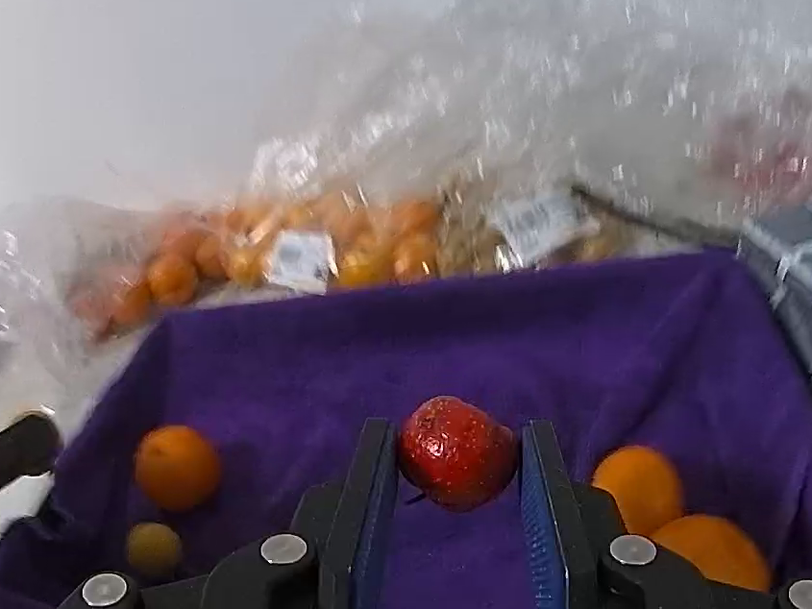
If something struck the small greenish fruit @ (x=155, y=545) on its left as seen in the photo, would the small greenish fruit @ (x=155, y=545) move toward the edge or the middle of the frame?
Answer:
The middle
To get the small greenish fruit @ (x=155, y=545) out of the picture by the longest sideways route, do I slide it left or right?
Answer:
Right
